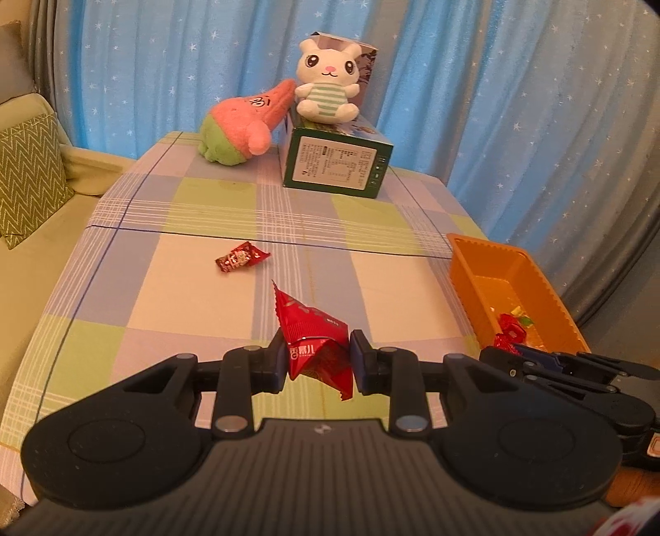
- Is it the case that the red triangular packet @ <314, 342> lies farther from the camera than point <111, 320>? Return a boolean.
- False
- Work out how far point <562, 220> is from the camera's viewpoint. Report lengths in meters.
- Approximately 0.933 m.
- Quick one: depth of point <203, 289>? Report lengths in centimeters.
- Approximately 37.1 cm.
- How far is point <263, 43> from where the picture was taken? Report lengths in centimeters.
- Approximately 75.6 cm.
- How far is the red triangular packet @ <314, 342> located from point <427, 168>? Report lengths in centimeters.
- Approximately 92.1 cm.
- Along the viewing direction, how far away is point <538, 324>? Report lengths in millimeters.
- Approximately 456 mm.
